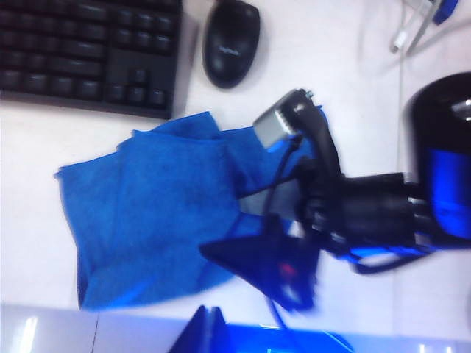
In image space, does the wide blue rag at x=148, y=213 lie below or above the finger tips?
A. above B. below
A.
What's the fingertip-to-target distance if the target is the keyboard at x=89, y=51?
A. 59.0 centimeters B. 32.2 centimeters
B.
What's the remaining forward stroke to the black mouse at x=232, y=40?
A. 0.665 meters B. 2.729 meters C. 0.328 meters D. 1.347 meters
C.
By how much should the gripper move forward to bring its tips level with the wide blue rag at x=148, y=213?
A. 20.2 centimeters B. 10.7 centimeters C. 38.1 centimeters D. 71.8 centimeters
A.
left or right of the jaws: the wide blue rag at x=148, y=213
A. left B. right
A.
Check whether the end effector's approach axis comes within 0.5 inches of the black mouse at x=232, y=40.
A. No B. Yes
A.
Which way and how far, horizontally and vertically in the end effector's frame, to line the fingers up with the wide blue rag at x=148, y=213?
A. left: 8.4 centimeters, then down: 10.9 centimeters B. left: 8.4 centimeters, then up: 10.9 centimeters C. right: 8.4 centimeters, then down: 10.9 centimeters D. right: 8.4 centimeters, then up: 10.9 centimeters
A.
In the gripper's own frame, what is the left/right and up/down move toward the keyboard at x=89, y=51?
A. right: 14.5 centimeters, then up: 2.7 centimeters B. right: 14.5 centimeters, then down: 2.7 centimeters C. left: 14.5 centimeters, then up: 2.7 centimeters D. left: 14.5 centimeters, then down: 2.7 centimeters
C.
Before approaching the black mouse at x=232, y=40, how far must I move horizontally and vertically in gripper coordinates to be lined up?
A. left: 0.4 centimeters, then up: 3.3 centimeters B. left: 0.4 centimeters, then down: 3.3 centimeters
A.
